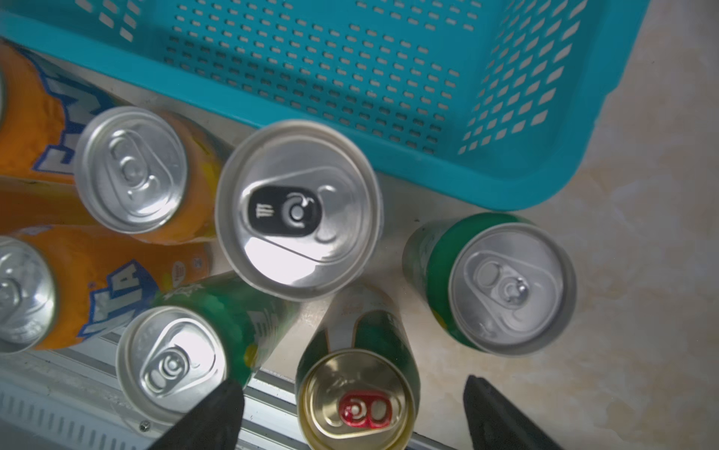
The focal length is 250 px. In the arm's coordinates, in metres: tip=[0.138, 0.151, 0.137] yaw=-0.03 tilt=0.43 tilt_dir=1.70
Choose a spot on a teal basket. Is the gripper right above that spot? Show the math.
Teal basket: at (465, 89)
Where the gripper would land: (359, 352)
Error right in the image ≈ 0.080 m
Error up in the image ≈ 0.161 m
Image right, in the arm's axes = (cos(yaw), sin(yaw)) = (cos(-0.03), sin(-0.03)) = (1.000, -0.030)
Image up, in the arm's axes = (-sin(yaw), cos(yaw)) = (0.030, 1.000)
Move = error right × image right + error up × image up = 0.080 × (1.000, -0.030) + 0.161 × (0.030, 1.000) = (0.085, 0.159) m
New position = tip + move = (0.138, 0.151) + (0.085, 0.159) = (0.223, 0.310) m
Length of the move = √(0.085² + 0.159²) = 0.180 m
Lined up (within 0.02 m)? 0.180 ≥ 0.02, so no
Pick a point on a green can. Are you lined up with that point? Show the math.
Green can: at (490, 272)
Where the gripper would land: (359, 352)
Error right in the image ≈ 0.057 m
Error up in the image ≈ 0.037 m
Image right, in the arm's axes = (cos(yaw), sin(yaw)) = (cos(-0.03), sin(-0.03)) = (1.000, -0.030)
Image up, in the arm's axes = (-sin(yaw), cos(yaw)) = (0.030, 1.000)
Move = error right × image right + error up × image up = 0.057 × (1.000, -0.030) + 0.037 × (0.030, 1.000) = (0.058, 0.035) m
New position = tip + move = (0.138, 0.151) + (0.058, 0.035) = (0.196, 0.186) m
Length of the move = √(0.058² + 0.035²) = 0.068 m
Lined up (within 0.02 m)? 0.068 ≥ 0.02, so no
